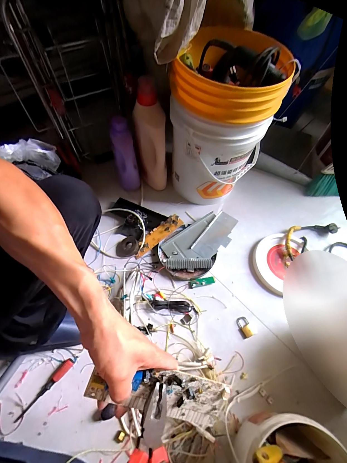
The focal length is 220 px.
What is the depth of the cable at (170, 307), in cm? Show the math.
Edge pixels: (150, 305), (191, 307)
True size across the line of sight: about 13.0 cm
Size in pixels = sqrt((191 - 150)^2 + (307 - 305)^2) = 41 px
Distance = focal length * true size / size in pixels = 220 * 13.0 / 41 = 69.8 cm
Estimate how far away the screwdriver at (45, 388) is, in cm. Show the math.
Edge pixels: (72, 359), (14, 422)
True size across the line of sight: about 22.3 cm
Size in pixels = sqrt((72 - 14)^2 + (422 - 359)^2) = 86 px
Distance = focal length * true size / size in pixels = 220 * 22.3 / 86 = 57.0 cm
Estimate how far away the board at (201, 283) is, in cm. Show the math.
Edge pixels: (188, 284), (214, 279)
True size across the line of sight: about 9.1 cm
Size in pixels = sqrt((214 - 188)^2 + (284 - 279)^2) = 26 px
Distance = focal length * true size / size in pixels = 220 * 9.1 / 26 = 77.0 cm
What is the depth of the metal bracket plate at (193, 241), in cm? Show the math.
Edge pixels: (163, 266), (238, 221)
True size across the line of sight: about 31.1 cm
Size in pixels = sqrt((238 - 163)^2 + (266 - 221)^2) = 87 px
Distance = focal length * true size / size in pixels = 220 * 31.1 / 87 = 78.6 cm
